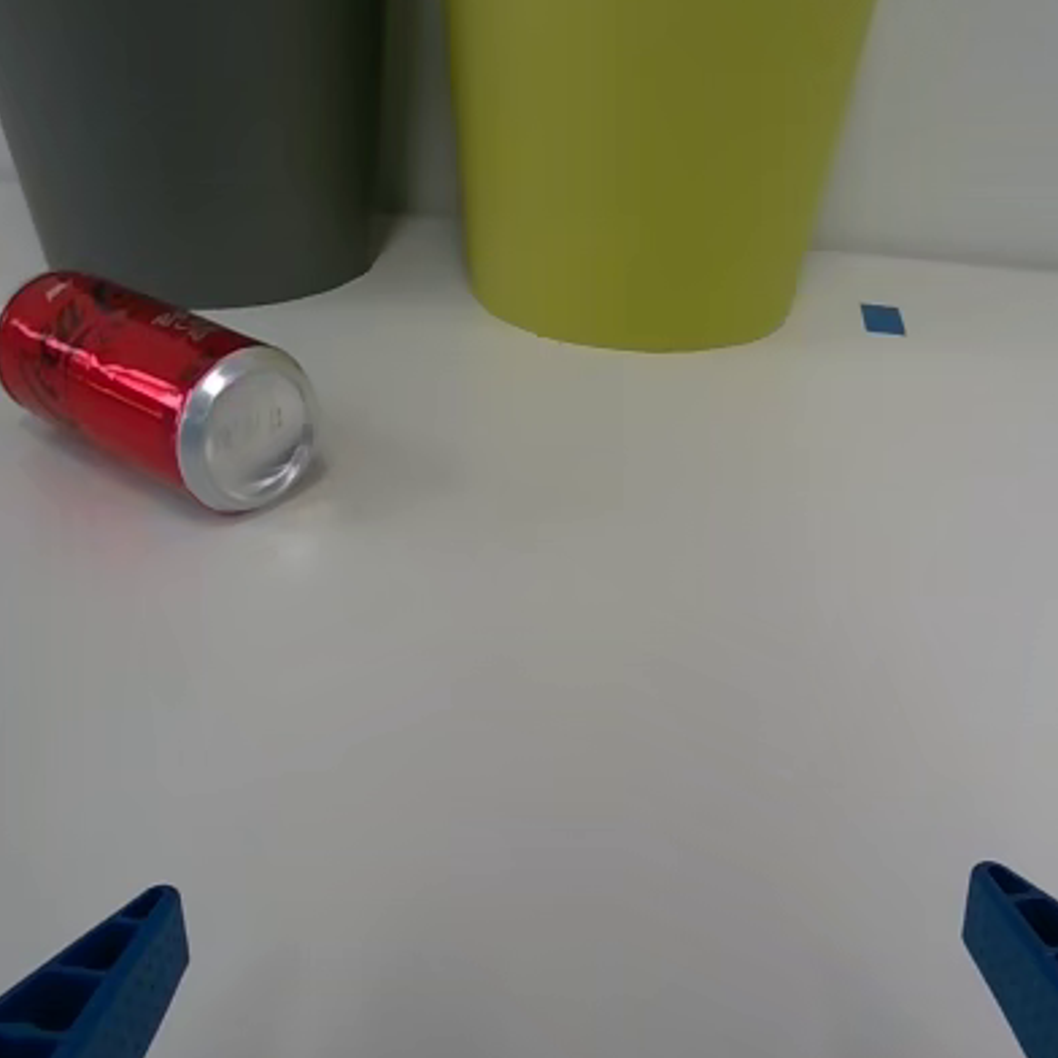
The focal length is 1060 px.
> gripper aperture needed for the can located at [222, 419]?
Around 5 cm
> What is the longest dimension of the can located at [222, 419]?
Around 11 cm
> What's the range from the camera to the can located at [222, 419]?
Around 31 cm
